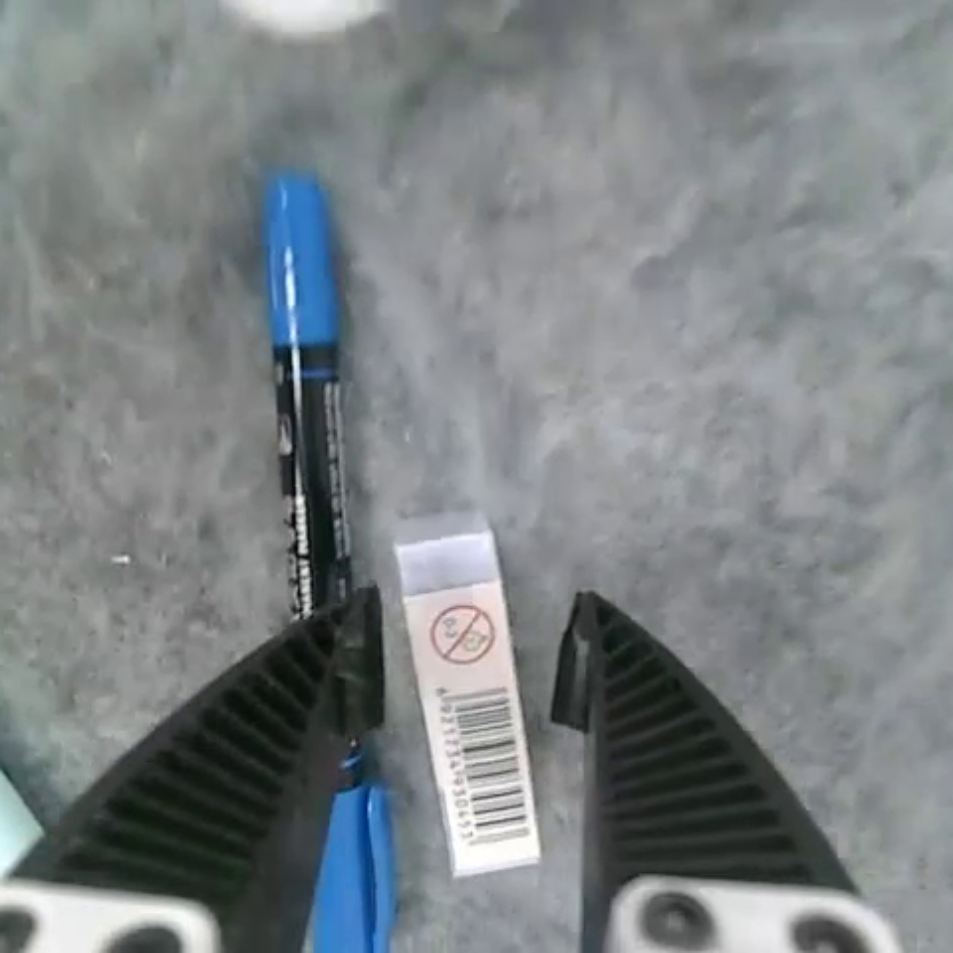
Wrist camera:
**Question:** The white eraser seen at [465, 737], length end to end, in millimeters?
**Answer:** 63 millimeters.

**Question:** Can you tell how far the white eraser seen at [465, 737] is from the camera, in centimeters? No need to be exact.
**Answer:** 16 centimeters.

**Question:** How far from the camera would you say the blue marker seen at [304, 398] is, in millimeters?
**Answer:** 141 millimeters.

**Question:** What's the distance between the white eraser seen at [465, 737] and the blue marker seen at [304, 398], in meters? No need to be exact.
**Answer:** 0.06 meters.

